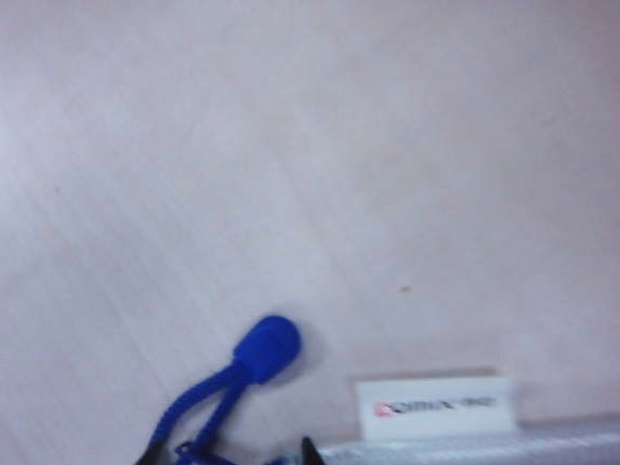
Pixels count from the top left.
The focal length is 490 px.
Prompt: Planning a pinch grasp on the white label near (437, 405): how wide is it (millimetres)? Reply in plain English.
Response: I'd estimate 16 mm.

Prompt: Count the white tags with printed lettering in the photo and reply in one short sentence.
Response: There is one white tag with printed lettering.

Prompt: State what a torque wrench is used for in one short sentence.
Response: A torque wrench is used to tighten a bolt or nut to a set torque.

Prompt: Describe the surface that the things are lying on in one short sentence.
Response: They are lying on a plain, pale surface with a faint grain, like a light wooden tabletop.

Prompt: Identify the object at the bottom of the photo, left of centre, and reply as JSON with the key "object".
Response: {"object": "blue cord with a zipper-pull style end"}

